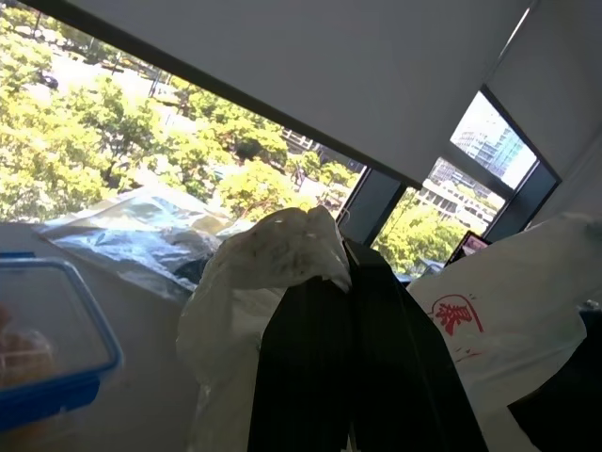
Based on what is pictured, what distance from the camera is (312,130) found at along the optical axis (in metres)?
0.944

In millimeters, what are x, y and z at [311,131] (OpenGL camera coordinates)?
(28, 244, -944)

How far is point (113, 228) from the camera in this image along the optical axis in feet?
1.810

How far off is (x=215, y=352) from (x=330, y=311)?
4.2 centimetres

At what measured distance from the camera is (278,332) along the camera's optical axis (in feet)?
0.212

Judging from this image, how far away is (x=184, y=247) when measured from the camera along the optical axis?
0.587 m

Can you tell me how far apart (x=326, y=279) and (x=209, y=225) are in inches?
25.21

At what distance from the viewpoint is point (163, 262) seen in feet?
1.785

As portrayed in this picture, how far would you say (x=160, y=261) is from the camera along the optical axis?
0.541 m

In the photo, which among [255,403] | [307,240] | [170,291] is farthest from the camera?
[170,291]

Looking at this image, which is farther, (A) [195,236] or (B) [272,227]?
(A) [195,236]

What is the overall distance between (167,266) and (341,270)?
504 millimetres

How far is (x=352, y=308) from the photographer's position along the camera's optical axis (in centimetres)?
7.2

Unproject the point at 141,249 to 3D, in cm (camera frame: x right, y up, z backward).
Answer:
(-23.4, -3.2, -54.3)

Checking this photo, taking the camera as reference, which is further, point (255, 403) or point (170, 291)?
point (170, 291)

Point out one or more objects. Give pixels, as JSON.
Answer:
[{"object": "crumpled clear-silvery wrapper", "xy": [141, 226]}]

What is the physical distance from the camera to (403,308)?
0.225 feet
